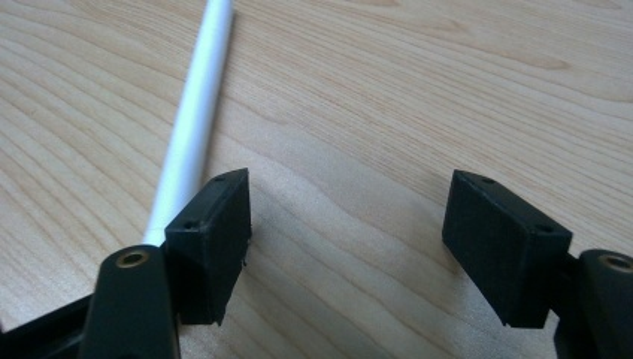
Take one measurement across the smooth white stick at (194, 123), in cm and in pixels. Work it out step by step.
Real size ≈ 1.3 cm
Edge pixels: (176, 118), (210, 128)
Size in the image = √((210 − 176)² + (128 − 118)²) = 35 px
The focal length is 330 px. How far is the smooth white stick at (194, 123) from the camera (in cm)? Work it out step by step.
Depth = focal length × real size / size in the image = 330 × 1.3 / 35 = 12.3 cm
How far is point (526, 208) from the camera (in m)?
0.070
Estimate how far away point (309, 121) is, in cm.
13.0
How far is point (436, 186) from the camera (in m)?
0.116
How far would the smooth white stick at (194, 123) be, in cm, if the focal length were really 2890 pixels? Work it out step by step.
Depth = focal length × real size / size in the image = 2890 × 1.3 / 35 = 107.3 cm
